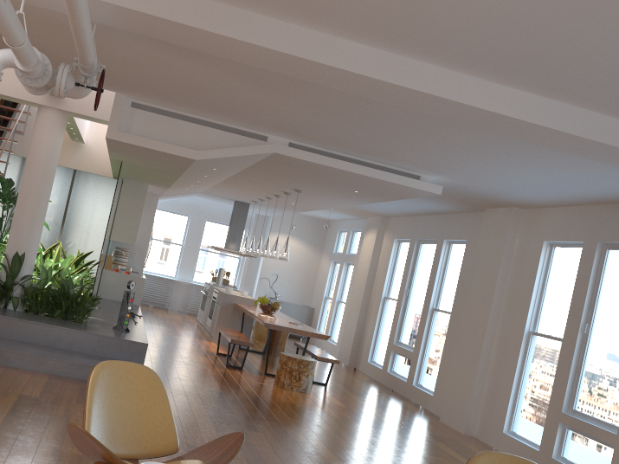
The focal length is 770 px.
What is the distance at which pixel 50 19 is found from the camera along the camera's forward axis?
512 cm

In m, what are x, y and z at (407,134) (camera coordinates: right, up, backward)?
(0.80, 0.79, -6.31)

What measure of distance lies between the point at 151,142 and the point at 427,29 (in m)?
3.90

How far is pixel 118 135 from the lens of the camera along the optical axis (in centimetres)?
725

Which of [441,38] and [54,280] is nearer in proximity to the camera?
[441,38]

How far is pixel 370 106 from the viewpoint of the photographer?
18.5ft

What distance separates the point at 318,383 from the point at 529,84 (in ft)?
21.6

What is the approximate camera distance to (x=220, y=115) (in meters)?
7.27

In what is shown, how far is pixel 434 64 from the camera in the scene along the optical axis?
15.2 feet

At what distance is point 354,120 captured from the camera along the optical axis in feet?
20.4

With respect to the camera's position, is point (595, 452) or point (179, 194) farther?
point (179, 194)

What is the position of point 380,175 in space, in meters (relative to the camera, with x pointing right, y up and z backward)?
(0.72, 0.58, -7.86)

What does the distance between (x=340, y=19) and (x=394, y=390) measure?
8.19 m

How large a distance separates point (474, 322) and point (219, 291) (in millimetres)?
5186

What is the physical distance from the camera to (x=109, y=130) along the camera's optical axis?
285 inches

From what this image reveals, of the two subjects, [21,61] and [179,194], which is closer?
[21,61]

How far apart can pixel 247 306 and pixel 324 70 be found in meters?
8.05

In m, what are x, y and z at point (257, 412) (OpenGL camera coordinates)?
(-0.51, -1.76, -7.42)

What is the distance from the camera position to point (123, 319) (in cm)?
837

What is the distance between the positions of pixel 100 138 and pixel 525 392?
7799 mm

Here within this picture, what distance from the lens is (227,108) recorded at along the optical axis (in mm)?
6862

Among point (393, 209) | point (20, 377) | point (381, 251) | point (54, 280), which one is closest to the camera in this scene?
point (20, 377)

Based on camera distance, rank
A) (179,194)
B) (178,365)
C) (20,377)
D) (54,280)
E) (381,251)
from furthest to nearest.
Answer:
(179,194)
(381,251)
(178,365)
(54,280)
(20,377)
